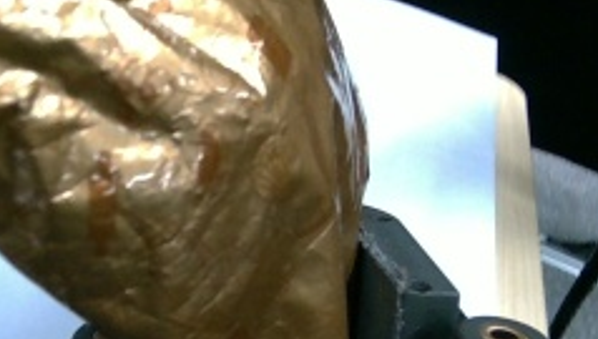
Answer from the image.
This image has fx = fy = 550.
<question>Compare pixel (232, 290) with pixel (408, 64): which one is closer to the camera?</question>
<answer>Pixel (232, 290).</answer>
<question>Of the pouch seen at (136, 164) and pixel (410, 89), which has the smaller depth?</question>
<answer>The pouch seen at (136, 164).</answer>
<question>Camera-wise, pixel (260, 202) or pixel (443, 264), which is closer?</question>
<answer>Pixel (260, 202).</answer>
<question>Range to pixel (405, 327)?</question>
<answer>77 mm.</answer>
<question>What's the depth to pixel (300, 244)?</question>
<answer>66 mm.</answer>
